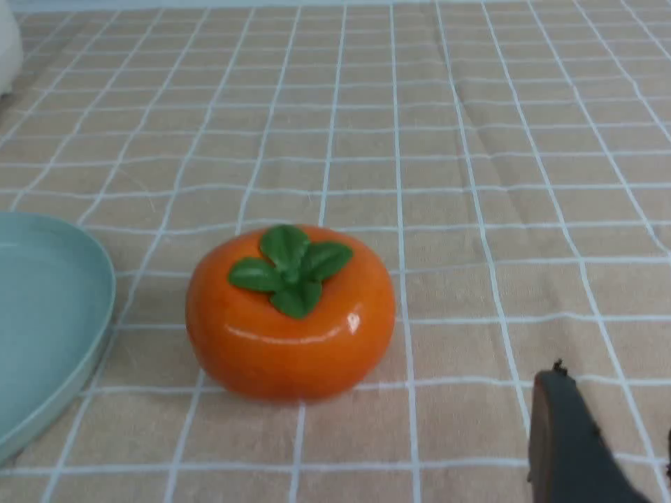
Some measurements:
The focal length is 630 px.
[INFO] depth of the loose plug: Not in frame.
[INFO] nearest pick (the surface at <8, 390>, the orange persimmon): The orange persimmon.
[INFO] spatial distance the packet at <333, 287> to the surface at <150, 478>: Packet not visible.
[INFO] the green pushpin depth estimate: No green pushpin in view.
